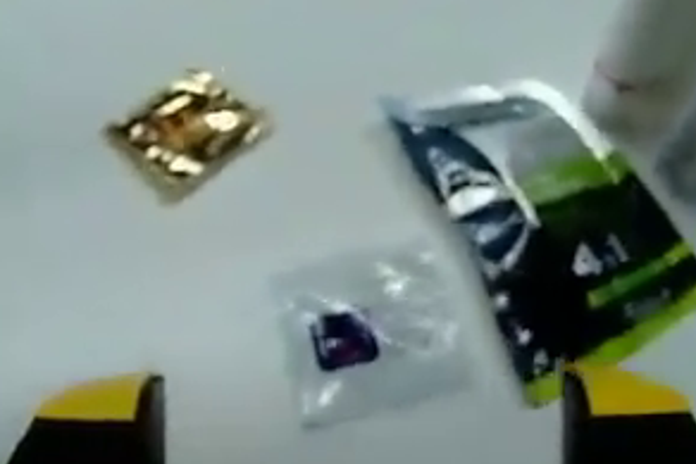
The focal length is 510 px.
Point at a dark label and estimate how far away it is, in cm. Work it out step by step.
Position in the image: (365, 329)
Edges: (312, 346), (372, 331)
Apparent span = √((372 - 312)² + (346 - 331)²) = 62 px
True span ≈ 2.3 cm
Depth = focal length · true span / apparent span = 510 · 2.3 / 62 = 18.9 cm
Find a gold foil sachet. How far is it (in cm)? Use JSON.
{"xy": [184, 132], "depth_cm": 23.9}
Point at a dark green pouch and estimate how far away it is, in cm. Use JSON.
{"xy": [549, 234], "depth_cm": 20.9}
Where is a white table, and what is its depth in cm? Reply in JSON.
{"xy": [13, 172], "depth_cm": 21.4}
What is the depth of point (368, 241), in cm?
20.6
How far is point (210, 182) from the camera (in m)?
0.22
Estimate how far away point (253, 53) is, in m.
0.28
